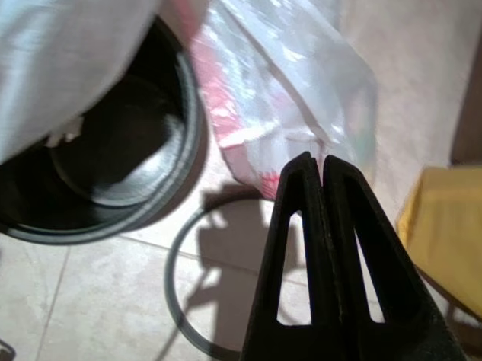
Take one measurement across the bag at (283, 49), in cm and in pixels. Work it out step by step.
Actual span ≈ 15.7 cm
Edge pixels: (198, 78), (338, 32)
Span in the image = √((338 − 198)² + (78 − 32)²) = 147 px
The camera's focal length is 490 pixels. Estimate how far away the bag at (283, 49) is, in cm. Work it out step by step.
Distance from the camera = focal length × actual span ÷ span in the image = 490 × 15.7 ÷ 147 = 52.3 cm
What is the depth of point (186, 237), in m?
0.716
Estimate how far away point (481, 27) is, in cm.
75.9
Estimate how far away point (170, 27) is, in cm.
46.6
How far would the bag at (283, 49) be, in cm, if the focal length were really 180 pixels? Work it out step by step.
Distance from the camera = focal length × actual span ÷ span in the image = 180 × 15.7 ÷ 147 = 19.2 cm
